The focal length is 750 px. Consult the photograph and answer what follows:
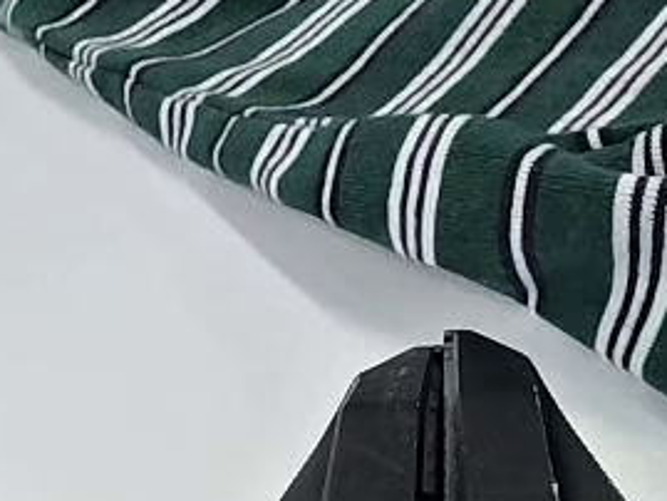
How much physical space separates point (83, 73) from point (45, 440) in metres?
0.121

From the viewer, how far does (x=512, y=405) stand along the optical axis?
2.89 inches

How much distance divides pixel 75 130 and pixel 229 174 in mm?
64

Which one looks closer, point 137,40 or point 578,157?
point 578,157

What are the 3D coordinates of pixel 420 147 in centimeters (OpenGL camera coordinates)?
(1.9, 2.2, -16.3)

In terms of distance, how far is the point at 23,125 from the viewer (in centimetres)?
24.4

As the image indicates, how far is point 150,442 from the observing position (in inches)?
6.55

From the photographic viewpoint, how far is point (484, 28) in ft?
0.710

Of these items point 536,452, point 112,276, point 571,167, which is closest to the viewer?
point 536,452

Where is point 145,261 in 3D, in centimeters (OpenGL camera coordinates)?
(-4.9, -0.3, -19.9)

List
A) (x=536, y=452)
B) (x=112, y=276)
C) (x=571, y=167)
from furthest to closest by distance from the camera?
(x=112, y=276) > (x=571, y=167) > (x=536, y=452)

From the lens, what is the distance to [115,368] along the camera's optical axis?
18.0 centimetres

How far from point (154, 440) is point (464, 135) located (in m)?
0.095

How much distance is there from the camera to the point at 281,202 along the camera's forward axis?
19.1 centimetres

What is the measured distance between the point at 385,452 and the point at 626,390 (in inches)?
3.74

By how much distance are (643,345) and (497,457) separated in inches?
3.45

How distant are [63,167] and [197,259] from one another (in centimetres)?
6.0

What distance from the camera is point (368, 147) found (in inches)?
6.71

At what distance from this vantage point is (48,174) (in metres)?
0.227

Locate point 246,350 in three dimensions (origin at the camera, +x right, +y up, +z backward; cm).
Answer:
(-2.0, -2.4, -17.6)

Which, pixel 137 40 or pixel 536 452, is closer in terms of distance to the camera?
pixel 536 452

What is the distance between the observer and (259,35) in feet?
0.789
